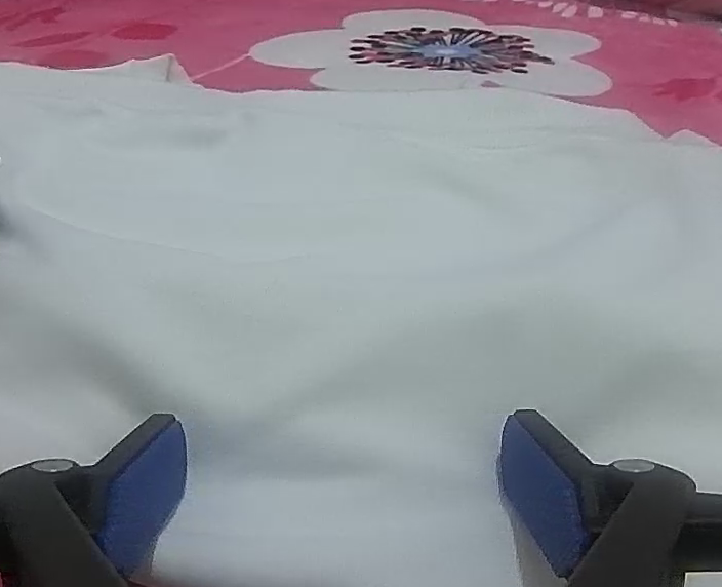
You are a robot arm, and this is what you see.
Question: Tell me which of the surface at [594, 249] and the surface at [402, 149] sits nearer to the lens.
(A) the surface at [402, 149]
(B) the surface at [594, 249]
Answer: B

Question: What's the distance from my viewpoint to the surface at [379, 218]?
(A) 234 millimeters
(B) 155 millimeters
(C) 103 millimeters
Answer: A

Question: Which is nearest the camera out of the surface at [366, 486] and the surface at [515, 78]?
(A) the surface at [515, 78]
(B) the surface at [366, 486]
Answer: B

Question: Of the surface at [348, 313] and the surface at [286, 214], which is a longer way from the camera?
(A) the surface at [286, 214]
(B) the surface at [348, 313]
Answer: A

